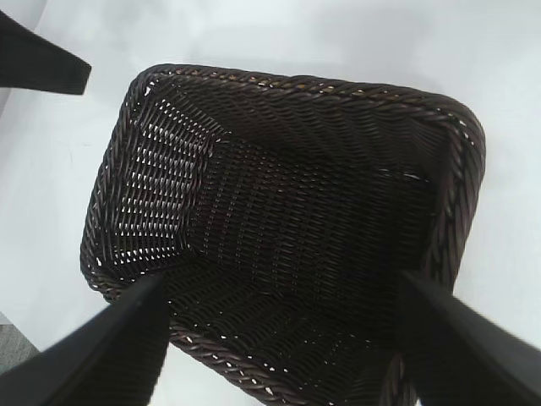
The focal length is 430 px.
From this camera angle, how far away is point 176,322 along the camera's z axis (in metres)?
0.300

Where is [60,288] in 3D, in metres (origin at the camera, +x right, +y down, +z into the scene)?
(-0.246, 0.109, 0.505)

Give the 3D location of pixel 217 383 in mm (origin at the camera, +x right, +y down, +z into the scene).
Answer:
(-48, 164, 377)

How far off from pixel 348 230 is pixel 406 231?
0.146 feet

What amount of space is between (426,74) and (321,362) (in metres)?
0.237

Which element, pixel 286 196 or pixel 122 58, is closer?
pixel 286 196

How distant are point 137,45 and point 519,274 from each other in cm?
48.7

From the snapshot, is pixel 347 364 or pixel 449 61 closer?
pixel 347 364

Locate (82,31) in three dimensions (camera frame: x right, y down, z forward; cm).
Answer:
(-27.1, -23.0, 62.2)

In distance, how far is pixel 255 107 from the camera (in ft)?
1.065

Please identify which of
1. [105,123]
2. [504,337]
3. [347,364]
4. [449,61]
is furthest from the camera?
[105,123]

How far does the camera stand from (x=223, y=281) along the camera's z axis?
0.373 meters

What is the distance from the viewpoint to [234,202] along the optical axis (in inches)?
15.97

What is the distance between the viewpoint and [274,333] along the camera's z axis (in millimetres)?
306

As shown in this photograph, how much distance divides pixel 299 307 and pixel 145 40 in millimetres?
389

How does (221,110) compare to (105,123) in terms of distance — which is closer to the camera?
(221,110)

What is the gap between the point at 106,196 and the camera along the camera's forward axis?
0.373 meters

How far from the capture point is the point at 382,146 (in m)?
0.302

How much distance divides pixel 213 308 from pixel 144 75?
0.201 m

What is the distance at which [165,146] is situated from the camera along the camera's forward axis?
1.305 ft

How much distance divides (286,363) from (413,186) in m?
0.160

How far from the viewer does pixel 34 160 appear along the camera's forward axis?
1.954 ft

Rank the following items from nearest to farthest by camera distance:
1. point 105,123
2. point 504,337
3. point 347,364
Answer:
point 504,337 < point 347,364 < point 105,123
